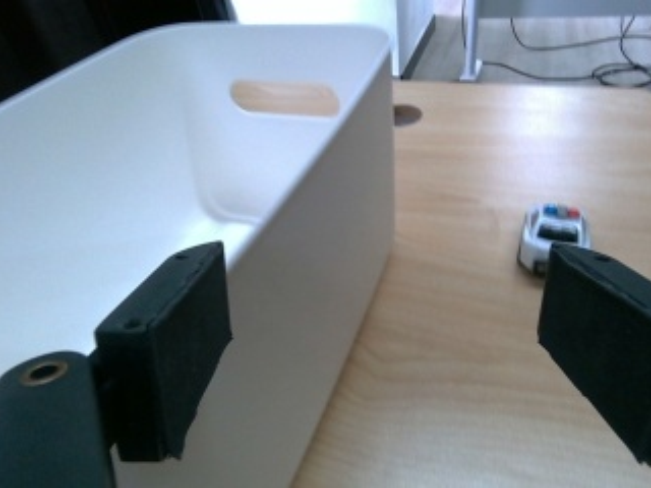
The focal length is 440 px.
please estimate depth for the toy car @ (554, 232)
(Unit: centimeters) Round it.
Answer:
27 cm
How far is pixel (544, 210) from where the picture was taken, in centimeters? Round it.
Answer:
28 cm
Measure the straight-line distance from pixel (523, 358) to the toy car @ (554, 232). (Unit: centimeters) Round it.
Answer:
8 cm
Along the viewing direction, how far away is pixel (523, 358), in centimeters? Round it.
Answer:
24 cm
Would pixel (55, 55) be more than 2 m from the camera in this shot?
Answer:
no
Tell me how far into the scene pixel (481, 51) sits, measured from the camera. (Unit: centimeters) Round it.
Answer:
204 cm
